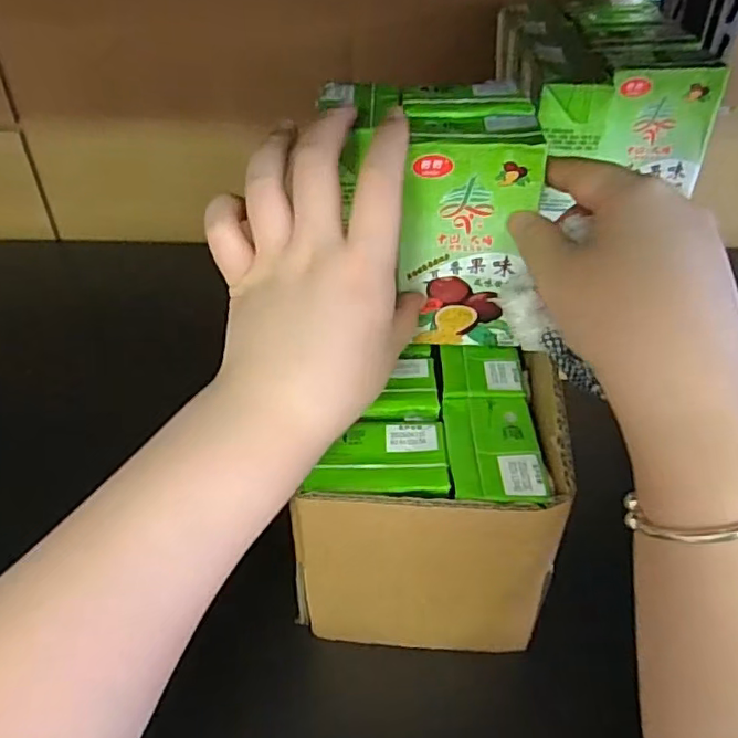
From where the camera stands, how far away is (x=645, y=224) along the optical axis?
0.728 ft

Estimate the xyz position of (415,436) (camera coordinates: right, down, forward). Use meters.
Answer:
(0.021, 0.031, 0.284)

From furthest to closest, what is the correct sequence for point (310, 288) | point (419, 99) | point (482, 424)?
point (419, 99) → point (482, 424) → point (310, 288)

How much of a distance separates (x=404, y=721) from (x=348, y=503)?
0.307 metres

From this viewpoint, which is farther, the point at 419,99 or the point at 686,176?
the point at 686,176

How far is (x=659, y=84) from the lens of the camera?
14.06 inches

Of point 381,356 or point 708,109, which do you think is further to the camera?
point 708,109

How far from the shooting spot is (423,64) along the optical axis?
0.559m

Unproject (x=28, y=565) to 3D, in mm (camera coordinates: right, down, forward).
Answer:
(-112, 64, 207)

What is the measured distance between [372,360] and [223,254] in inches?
3.01

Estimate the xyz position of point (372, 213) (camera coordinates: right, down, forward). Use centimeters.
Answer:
(0.2, -6.1, 25.0)

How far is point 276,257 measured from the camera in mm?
257

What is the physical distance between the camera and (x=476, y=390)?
0.308 metres

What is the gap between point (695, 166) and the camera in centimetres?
38.5

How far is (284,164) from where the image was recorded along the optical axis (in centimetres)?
26.2

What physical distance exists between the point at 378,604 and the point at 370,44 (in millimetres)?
465

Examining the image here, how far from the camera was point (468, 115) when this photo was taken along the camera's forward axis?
0.996 feet

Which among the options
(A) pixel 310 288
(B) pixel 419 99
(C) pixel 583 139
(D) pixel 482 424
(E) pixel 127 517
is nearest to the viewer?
(E) pixel 127 517

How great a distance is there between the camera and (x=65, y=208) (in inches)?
26.04

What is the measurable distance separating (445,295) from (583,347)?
0.102m

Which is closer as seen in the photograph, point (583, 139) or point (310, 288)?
point (310, 288)

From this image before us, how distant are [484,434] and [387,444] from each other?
0.146 ft

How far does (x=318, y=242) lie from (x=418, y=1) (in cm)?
39.5
